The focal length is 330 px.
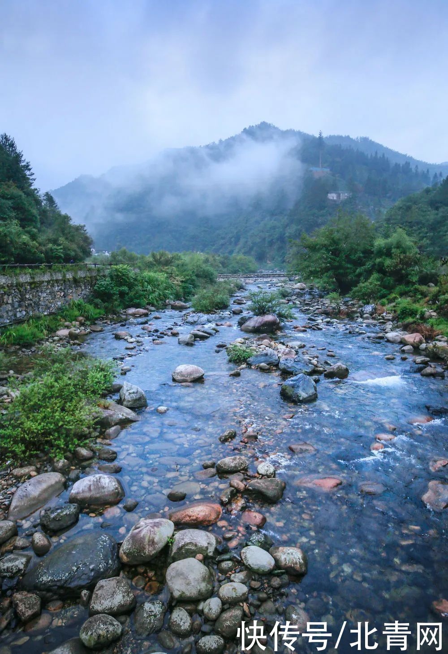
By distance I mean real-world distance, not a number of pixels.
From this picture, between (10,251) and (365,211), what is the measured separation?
7821 cm

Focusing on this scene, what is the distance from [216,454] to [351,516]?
6.61 ft

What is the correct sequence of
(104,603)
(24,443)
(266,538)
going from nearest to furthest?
(104,603), (266,538), (24,443)

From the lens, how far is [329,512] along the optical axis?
3.89 meters

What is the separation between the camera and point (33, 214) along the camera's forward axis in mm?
25312

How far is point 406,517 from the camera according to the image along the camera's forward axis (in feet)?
12.5

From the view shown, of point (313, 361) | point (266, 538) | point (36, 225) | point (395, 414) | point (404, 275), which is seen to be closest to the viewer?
point (266, 538)

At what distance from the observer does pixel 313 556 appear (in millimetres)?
3299

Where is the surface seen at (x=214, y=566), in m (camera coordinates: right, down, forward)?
(-0.09, 2.29, 3.17)

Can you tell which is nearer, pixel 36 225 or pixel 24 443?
pixel 24 443

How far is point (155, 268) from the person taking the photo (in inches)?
1023

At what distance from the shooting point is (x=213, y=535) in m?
3.47

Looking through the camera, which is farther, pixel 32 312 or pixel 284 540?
pixel 32 312

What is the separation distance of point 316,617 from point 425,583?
1.11 m

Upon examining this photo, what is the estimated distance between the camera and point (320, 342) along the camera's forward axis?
1182 cm

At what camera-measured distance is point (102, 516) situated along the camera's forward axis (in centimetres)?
382

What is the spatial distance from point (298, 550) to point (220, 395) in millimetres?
4194

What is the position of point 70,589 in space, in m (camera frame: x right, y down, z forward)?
(-1.33, 2.27, 2.88)

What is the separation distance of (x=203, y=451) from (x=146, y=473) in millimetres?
926

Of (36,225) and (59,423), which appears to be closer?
(59,423)

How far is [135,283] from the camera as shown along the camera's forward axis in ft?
65.8

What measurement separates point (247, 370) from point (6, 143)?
3931cm

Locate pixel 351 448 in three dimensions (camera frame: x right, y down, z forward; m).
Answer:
(1.99, 1.89, 5.21)
